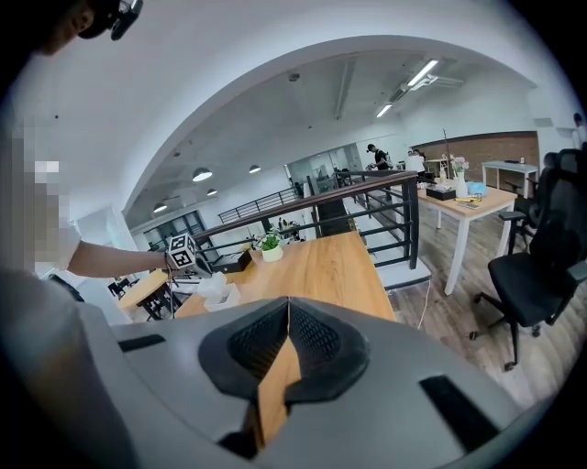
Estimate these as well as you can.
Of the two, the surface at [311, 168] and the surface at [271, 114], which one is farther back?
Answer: The surface at [311, 168].
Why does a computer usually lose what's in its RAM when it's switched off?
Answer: Ordinary RAM is volatile, meaning it needs constant power to keep its data.
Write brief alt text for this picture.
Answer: A wide-angle view from a gripper over a wooden table in a bright office with a railing, desks and a black chair.
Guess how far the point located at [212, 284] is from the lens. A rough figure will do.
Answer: 49 cm.
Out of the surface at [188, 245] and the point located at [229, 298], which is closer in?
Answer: The surface at [188, 245].
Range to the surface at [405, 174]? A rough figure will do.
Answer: 83 cm.
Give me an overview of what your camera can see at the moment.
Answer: I'm looking out over a wooden table in a bright, open office with white walls, hanging lamps and a dark railing beyond the table. A small green plant in a white pot stands on the table, and someone's arm reaches in from the left, near a block with black-and-white square markers. On the right there are a black office chair and more desks, and a person in dark clothes stands in the background.
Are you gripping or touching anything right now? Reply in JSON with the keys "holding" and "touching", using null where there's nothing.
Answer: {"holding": null, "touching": null}
